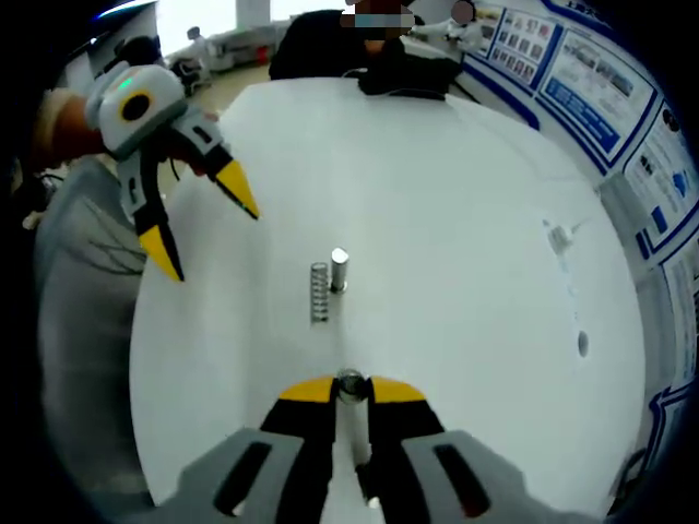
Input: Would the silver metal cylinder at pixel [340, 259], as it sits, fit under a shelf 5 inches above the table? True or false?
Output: true
